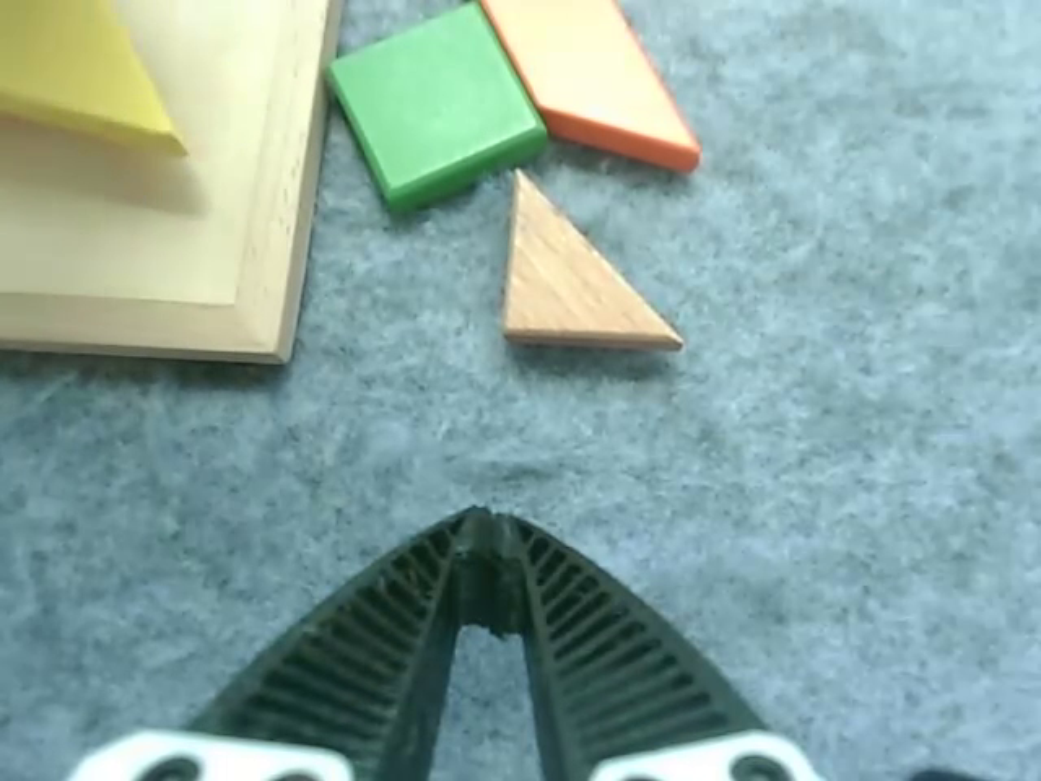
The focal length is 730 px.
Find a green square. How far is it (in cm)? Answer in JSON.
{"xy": [436, 101], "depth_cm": 15.3}
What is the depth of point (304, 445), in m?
0.148
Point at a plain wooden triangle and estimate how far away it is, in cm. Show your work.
Position in the image: (560, 277)
Edge pixels: (514, 340), (602, 256)
Size in pixels = √((602 − 514)² + (340 − 256)²) = 122 px
True size ≈ 2.4 cm
Depth = focal length × true size ÷ size in pixels = 730 × 2.4 ÷ 122 = 14.4 cm
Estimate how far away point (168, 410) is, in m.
0.150
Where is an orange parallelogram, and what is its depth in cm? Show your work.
Position in the image: (586, 74)
Edge pixels: (540, 113), (643, 52)
Size in pixels = √((643 − 540)² + (113 − 52)²) = 120 px
True size ≈ 2.6 cm
Depth = focal length × true size ÷ size in pixels = 730 × 2.6 ÷ 120 = 15.8 cm
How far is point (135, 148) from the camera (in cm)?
15.8
